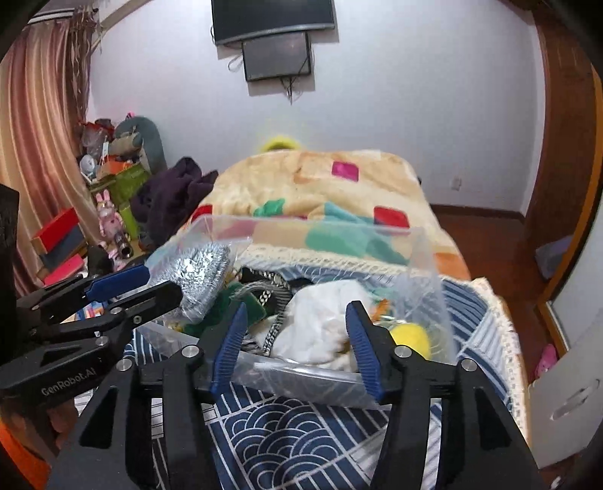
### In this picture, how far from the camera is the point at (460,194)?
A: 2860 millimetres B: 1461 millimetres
B: 1461 millimetres

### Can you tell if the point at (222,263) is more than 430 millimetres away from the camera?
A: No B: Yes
A: No

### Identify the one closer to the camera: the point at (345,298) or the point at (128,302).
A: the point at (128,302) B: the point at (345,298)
A: the point at (128,302)

